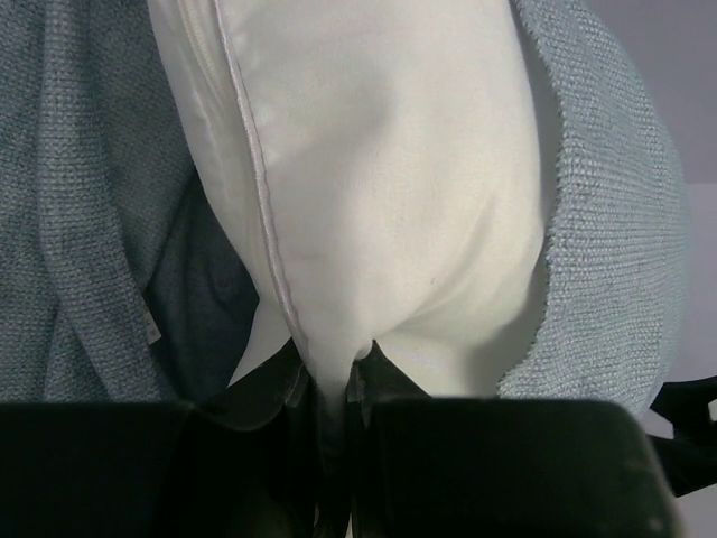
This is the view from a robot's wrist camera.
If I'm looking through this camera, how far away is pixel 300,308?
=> 112 millimetres
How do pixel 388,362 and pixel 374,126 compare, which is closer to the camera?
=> pixel 388,362
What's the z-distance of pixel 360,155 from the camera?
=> 125 millimetres
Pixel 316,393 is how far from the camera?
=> 99 millimetres
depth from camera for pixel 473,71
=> 153 millimetres
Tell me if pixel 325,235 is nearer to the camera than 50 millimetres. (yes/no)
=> no
